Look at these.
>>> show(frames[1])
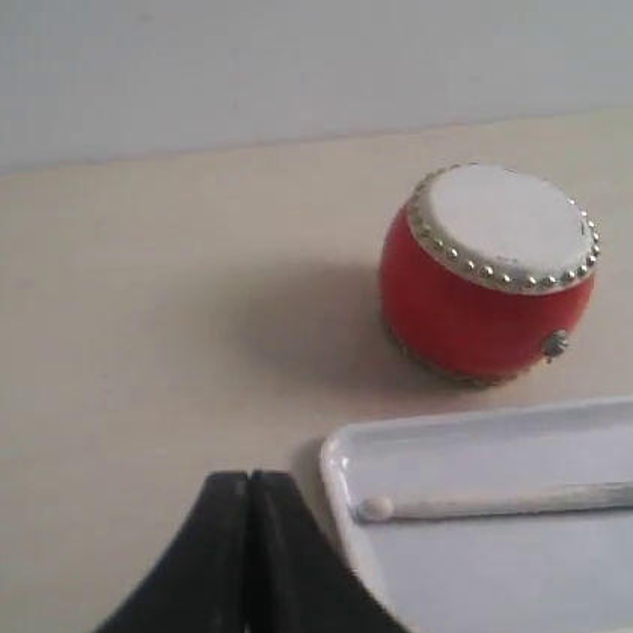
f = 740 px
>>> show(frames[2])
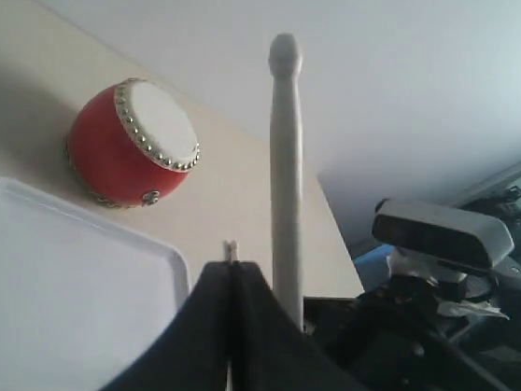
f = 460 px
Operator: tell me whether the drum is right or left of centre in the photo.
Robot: left
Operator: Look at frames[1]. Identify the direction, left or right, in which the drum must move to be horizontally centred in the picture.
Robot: left
